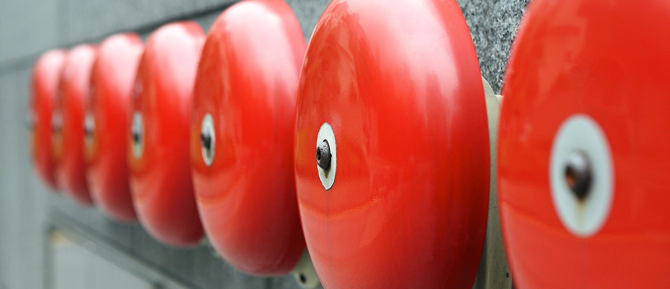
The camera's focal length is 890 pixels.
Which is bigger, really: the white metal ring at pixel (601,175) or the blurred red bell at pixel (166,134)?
blurred red bell
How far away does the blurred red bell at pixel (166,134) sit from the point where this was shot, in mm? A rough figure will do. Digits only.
726
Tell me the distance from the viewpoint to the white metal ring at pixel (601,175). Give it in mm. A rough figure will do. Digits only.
321
